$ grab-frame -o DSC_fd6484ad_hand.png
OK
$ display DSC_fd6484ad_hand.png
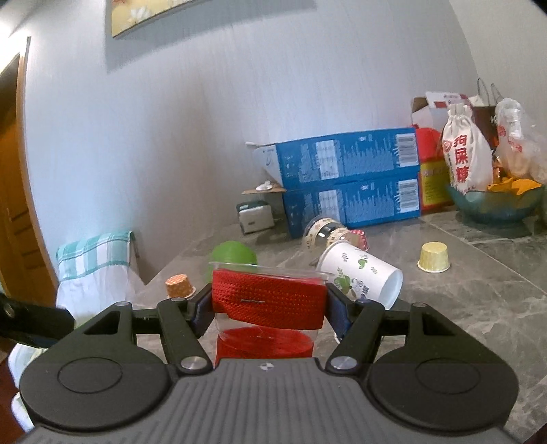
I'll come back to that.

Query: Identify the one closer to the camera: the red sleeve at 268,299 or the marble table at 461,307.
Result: The red sleeve.
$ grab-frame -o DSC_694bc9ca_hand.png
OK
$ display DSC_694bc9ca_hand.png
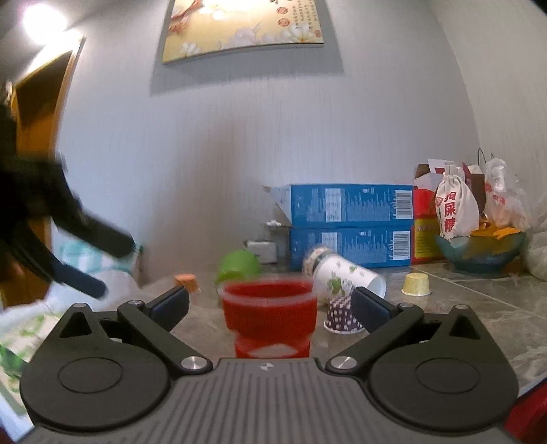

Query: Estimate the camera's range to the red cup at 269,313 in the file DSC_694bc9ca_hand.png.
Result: 145 millimeters.
